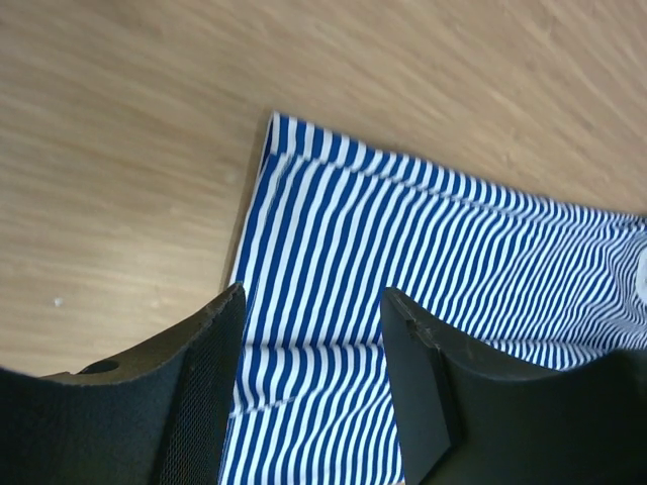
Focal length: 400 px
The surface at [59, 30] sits 5.8 inches from the camera.
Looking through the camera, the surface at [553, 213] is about 11.8 inches away.
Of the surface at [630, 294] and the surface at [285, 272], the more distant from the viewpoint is the surface at [630, 294].
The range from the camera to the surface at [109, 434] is 2.1 inches.
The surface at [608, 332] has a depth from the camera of 16.1 inches.
